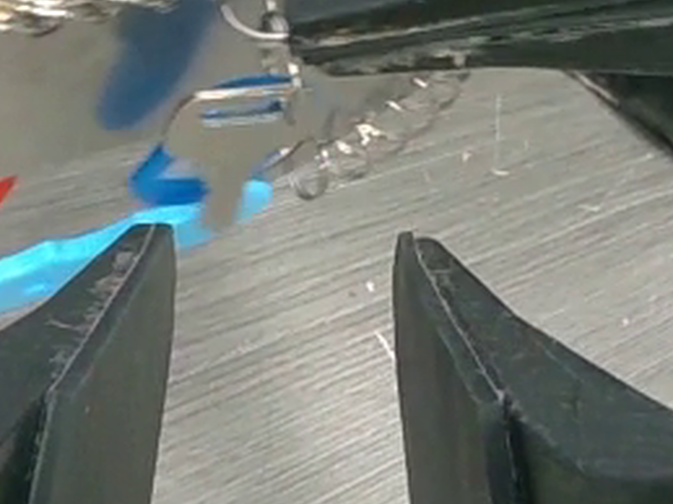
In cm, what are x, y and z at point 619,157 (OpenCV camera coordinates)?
(13.4, -4.6, 48.8)

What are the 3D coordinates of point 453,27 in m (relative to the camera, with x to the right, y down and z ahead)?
(0.016, -0.031, 0.137)

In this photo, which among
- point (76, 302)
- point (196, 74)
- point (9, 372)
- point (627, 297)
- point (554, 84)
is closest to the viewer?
point (9, 372)

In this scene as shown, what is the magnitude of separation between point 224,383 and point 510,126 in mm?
195

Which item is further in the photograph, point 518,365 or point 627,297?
point 627,297

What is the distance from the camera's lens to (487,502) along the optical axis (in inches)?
3.24

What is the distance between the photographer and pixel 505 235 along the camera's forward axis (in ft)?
1.403

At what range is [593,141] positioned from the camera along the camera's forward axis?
19.01 inches

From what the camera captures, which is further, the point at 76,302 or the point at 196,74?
the point at 196,74

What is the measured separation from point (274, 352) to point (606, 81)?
0.787ft

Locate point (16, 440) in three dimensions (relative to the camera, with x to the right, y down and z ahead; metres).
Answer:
(-0.023, 0.014, 0.075)

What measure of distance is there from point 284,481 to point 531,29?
0.223 metres

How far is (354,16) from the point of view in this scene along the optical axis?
13.5cm

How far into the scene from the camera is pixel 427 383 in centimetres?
11.4

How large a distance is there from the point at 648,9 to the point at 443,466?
0.230ft

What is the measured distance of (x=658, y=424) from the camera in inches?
3.27

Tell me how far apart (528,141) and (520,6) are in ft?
1.091

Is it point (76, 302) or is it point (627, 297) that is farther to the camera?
point (627, 297)

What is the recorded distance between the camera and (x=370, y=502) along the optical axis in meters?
0.344

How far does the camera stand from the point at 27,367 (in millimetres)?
93

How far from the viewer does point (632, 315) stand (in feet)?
1.456

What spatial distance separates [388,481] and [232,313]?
0.251ft

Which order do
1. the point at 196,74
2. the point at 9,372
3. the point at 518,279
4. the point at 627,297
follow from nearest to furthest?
1. the point at 9,372
2. the point at 196,74
3. the point at 518,279
4. the point at 627,297
